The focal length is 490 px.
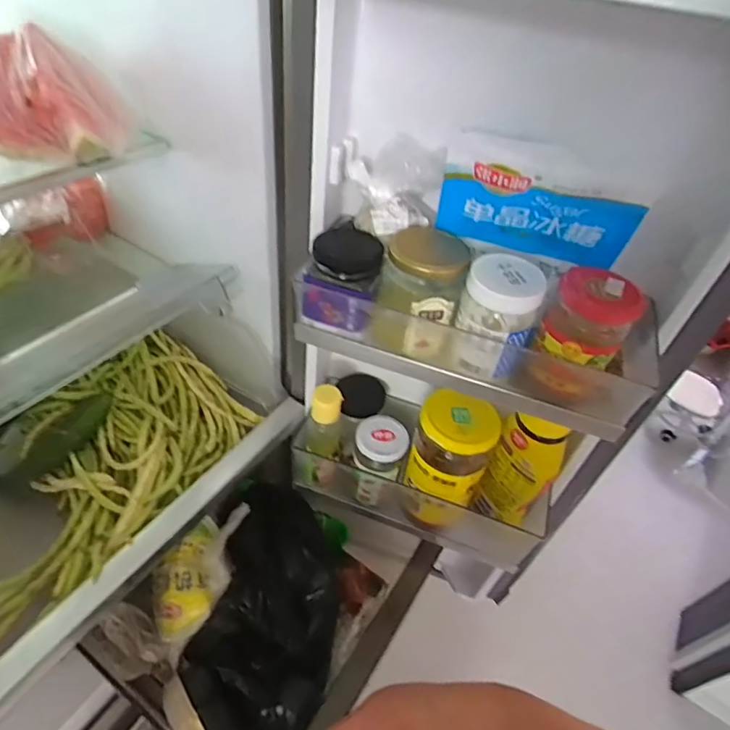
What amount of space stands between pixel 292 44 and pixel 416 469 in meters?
0.417

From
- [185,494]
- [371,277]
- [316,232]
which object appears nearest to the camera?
[371,277]

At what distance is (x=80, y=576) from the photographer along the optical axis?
0.491 meters

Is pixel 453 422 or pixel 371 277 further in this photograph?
pixel 453 422

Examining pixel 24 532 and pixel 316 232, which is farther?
pixel 24 532

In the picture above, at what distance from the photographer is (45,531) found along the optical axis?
1.975 ft

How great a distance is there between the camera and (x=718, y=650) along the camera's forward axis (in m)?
1.528

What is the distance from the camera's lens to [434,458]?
520 mm

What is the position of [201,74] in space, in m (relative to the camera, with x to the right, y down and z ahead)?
(-0.164, -0.291, 0.489)

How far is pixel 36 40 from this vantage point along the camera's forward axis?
0.413m

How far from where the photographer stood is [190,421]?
64.3cm

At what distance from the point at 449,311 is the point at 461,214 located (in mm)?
79

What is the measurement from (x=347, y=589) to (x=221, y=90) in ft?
2.208

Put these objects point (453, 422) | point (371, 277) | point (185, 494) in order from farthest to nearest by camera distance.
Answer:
point (185, 494), point (453, 422), point (371, 277)

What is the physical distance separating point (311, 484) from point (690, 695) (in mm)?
1865

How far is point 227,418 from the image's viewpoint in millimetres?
674

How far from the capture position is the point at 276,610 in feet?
2.045

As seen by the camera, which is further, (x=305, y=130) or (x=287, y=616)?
(x=287, y=616)

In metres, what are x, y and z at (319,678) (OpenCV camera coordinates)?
(-0.054, 0.374, 0.582)

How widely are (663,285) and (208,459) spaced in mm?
549

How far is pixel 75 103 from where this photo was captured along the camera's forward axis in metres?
0.411

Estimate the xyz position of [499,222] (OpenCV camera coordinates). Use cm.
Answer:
(10.8, -11.4, 39.1)

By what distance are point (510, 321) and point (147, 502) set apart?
1.411 feet
